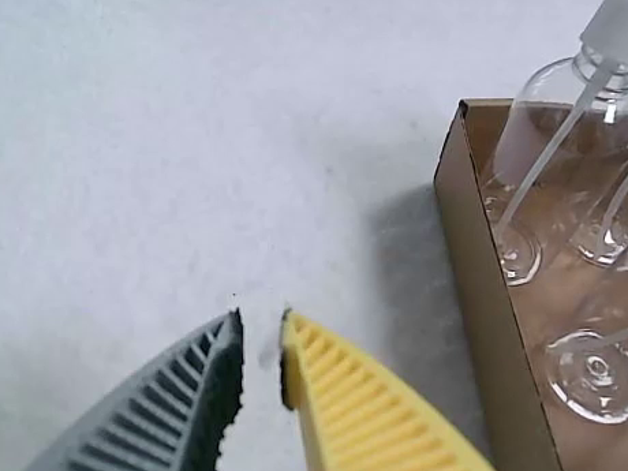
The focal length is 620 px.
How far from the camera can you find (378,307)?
0.261m

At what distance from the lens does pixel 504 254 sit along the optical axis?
27.2 centimetres

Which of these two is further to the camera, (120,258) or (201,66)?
(201,66)

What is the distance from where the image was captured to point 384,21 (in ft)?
1.214

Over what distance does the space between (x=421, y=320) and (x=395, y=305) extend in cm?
1.2

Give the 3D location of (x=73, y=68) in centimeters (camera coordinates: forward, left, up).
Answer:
(32.8, 13.1, 9.1)

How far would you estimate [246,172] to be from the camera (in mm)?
298

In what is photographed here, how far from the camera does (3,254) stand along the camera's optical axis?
10.25 inches

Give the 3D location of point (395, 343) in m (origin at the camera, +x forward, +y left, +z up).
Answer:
(0.253, -0.033, -0.043)

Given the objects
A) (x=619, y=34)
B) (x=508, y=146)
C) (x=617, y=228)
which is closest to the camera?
(x=619, y=34)

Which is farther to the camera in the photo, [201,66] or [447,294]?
[201,66]

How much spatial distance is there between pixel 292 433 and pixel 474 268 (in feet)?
0.307

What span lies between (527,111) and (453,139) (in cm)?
5.5

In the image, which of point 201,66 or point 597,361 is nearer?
point 597,361

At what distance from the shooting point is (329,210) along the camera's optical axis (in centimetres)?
28.8

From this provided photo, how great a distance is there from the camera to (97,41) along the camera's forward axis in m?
0.342

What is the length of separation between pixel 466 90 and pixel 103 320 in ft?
0.738

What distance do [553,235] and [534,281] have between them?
2.2cm

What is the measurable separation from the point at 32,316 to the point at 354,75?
206mm

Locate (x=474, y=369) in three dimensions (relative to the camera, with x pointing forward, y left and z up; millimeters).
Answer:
(247, -63, -52)

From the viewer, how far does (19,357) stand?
23.6 centimetres

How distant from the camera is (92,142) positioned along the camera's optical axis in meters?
0.300

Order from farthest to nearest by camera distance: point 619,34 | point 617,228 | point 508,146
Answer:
1. point 617,228
2. point 508,146
3. point 619,34
